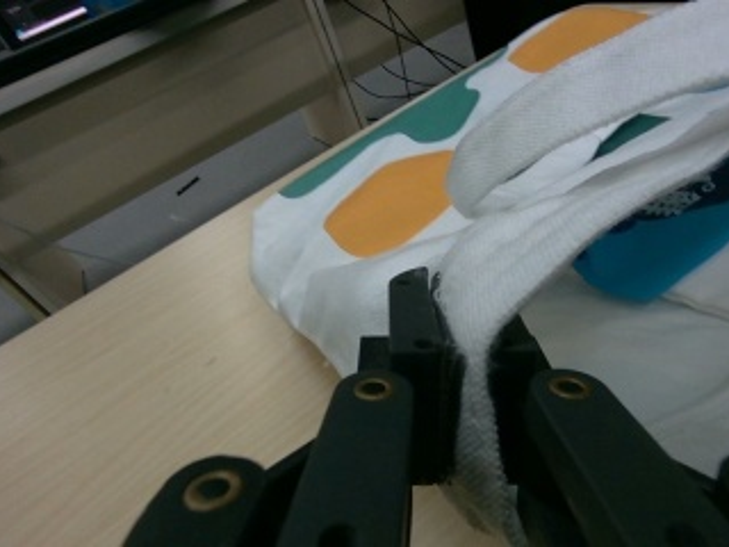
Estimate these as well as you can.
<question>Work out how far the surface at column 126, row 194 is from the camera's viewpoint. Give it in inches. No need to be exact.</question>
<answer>60in</answer>
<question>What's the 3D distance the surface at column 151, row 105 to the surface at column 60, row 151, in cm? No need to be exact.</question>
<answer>27cm</answer>
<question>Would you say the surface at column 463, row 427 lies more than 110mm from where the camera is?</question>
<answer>no</answer>
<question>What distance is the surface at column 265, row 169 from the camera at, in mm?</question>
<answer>2219mm</answer>
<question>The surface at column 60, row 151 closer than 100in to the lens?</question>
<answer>yes</answer>
